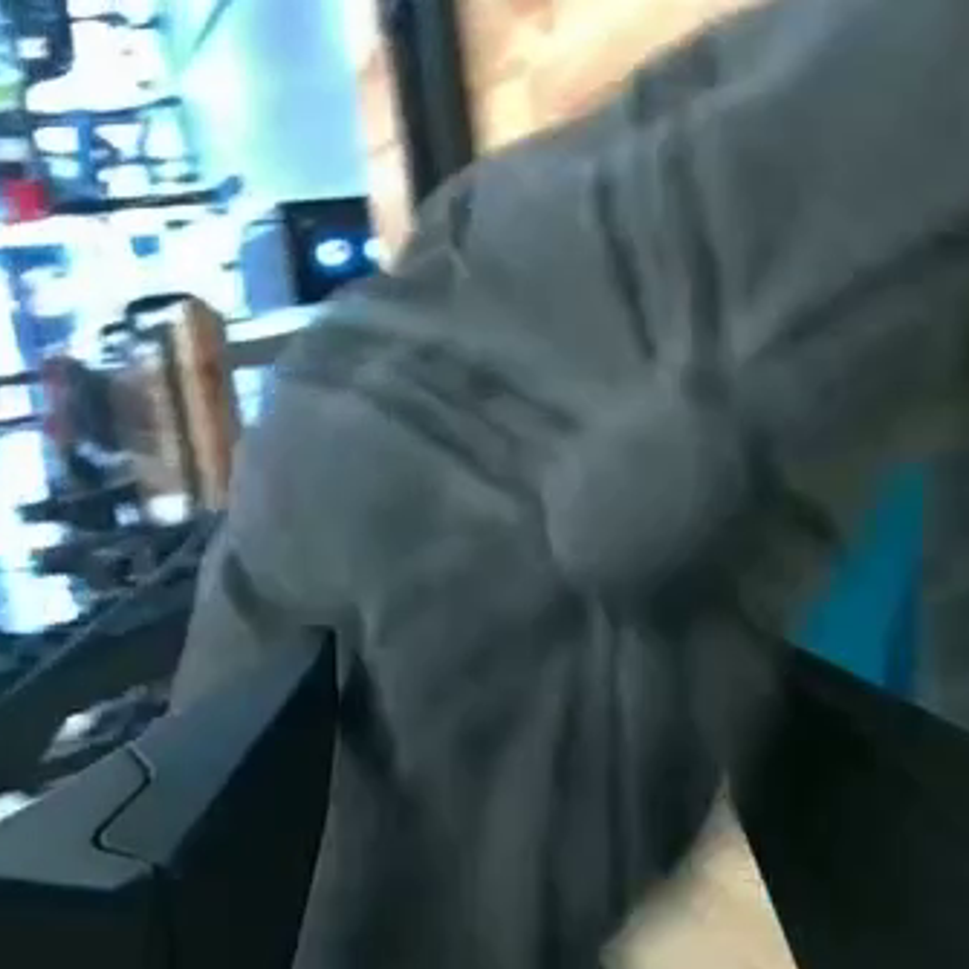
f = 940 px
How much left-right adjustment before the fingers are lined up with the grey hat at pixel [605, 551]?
4 millimetres right

